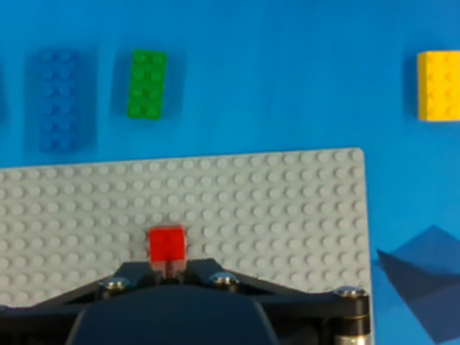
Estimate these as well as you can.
Which way should the yellow brick located at (438, 64) slide to reach the nearer side edge of the photo, right or left?
=> right
If a box is put right beside the blue brick located at (56, 59) on its left-hand side in the picture, is it horizontally closer to the yellow brick located at (438, 64) than the blue brick located at (56, 59) is?
=> no
